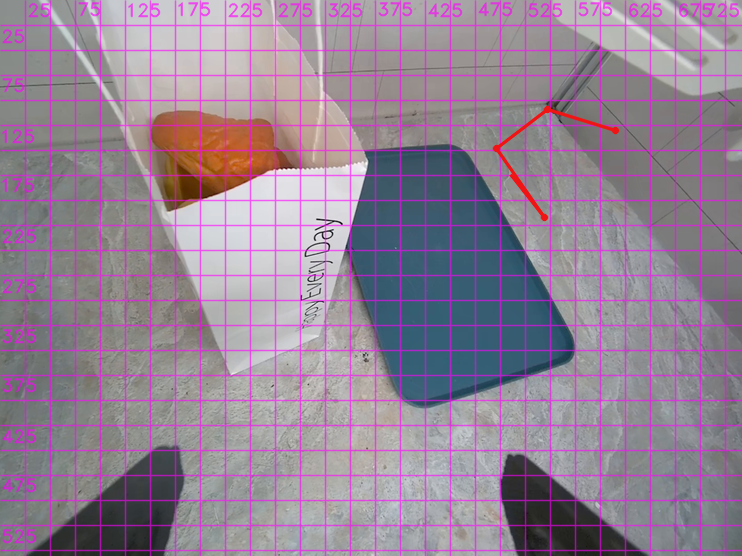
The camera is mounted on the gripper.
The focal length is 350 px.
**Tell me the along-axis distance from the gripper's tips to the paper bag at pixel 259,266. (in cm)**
About 15 cm along the axis.

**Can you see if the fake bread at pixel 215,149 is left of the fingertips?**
yes

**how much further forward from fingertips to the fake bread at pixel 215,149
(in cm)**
About 21 cm, forward only.

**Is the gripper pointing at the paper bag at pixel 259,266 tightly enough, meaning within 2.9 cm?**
no

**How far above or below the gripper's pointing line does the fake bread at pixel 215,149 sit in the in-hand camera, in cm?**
Approximately 4 cm up.

